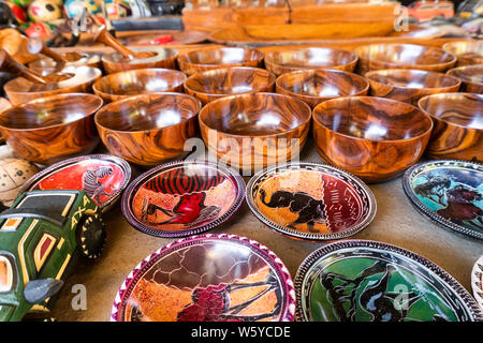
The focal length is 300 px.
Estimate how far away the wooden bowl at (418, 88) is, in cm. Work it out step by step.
Edge pixels: (364, 77), (461, 85)
Actual span ~ 12.4 cm
Span in the image = sqrt((461 - 364)**2 + (85 - 77)**2) = 97 px
Depth = focal length * actual span / span in the image = 300 * 12.4 / 97 = 38.4 cm
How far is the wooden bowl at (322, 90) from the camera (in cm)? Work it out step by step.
Edge pixels: (276, 92), (368, 83)
Actual span ~ 12.6 cm
Span in the image = sqrt((368 - 276)**2 + (92 - 83)**2) = 92 px
Depth = focal length * actual span / span in the image = 300 * 12.6 / 92 = 41.1 cm
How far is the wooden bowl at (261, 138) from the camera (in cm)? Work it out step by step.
Edge pixels: (199, 128), (310, 128)
Actual span ~ 12.2 cm
Span in the image = 310 - 199 = 111 px
Depth = focal length * actual span / span in the image = 300 * 12.2 / 111 = 33.0 cm
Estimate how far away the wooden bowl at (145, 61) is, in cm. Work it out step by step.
Edge pixels: (100, 60), (177, 54)
Actual span ~ 11.9 cm
Span in the image = sqrt((177 - 100)**2 + (60 - 54)**2) = 77 px
Depth = focal length * actual span / span in the image = 300 * 11.9 / 77 = 46.4 cm
